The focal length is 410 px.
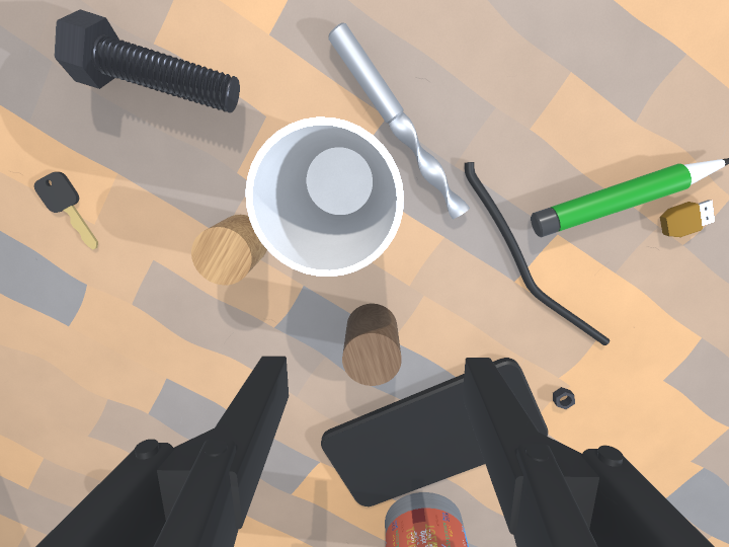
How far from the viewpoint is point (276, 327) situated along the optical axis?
0.289 m

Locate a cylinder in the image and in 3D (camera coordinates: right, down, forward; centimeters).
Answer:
(372,345), at (0.4, 4.2, 24.1)

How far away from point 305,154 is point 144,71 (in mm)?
94

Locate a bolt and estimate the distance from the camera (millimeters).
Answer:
[135,64], 217 millimeters

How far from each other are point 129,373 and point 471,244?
0.854 ft

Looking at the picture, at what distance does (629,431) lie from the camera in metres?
0.310

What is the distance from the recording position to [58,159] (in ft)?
0.839

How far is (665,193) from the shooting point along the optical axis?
242 mm

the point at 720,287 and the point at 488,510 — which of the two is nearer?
the point at 720,287

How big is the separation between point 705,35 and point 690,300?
6.29 inches

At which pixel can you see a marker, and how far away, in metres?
[622,197], 0.241 metres

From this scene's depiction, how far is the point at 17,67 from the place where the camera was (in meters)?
0.240

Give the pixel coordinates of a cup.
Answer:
(324, 197)

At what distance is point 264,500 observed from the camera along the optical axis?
33.7cm

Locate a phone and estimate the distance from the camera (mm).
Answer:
(416, 440), 306 mm

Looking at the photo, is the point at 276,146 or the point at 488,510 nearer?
the point at 276,146

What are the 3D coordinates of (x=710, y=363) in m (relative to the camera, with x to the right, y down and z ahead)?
(0.243, 0.063, 0.291)

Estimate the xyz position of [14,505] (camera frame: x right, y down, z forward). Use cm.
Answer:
(-29.1, 19.3, 34.3)

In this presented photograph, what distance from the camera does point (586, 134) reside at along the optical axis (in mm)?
246

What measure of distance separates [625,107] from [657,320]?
143mm

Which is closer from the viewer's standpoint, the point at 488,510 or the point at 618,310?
the point at 618,310

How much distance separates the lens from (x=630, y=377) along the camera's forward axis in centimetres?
29.6
